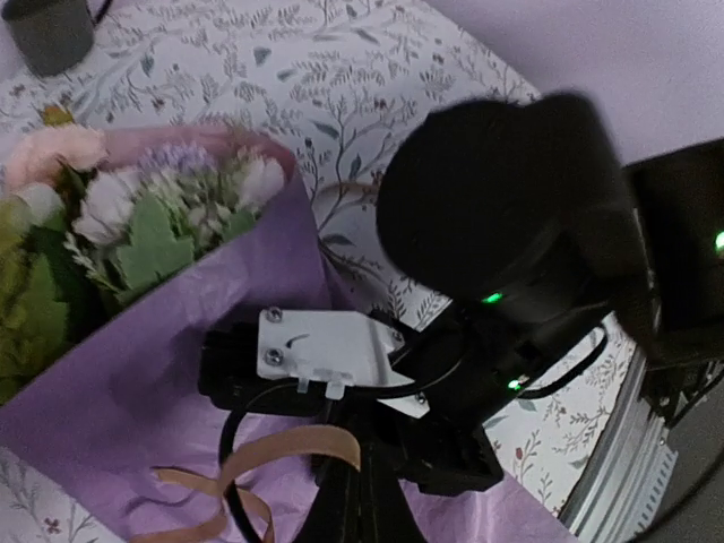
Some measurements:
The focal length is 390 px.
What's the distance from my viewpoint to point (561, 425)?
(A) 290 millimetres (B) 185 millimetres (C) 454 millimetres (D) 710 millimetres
A

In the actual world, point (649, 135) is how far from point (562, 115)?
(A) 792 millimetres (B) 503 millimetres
B

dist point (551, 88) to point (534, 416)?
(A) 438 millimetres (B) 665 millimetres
A

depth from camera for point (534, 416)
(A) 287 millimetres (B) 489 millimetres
A

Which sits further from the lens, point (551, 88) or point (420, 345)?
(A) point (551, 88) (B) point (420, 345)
A

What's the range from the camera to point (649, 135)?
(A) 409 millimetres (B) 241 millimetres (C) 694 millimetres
A

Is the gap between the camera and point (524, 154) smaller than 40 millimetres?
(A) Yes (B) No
B

